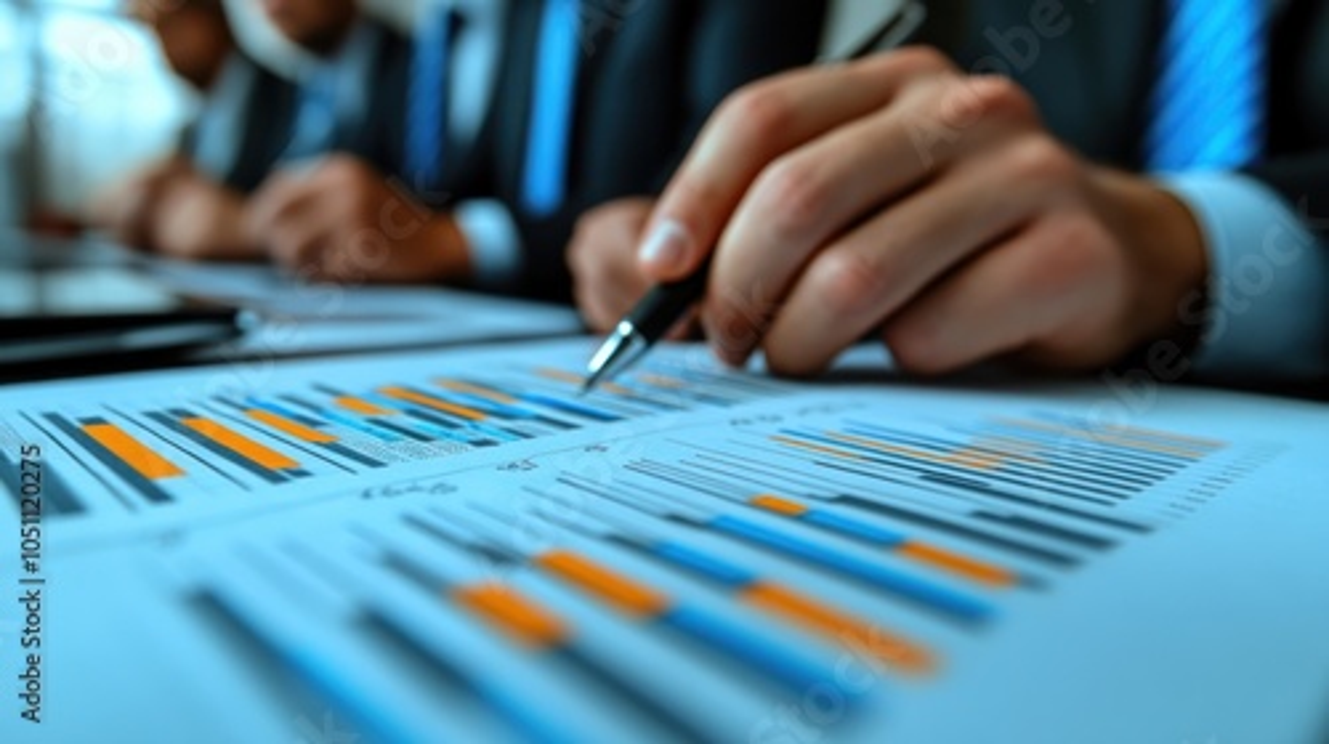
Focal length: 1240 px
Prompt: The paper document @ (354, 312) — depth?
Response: approximately 19.2 in

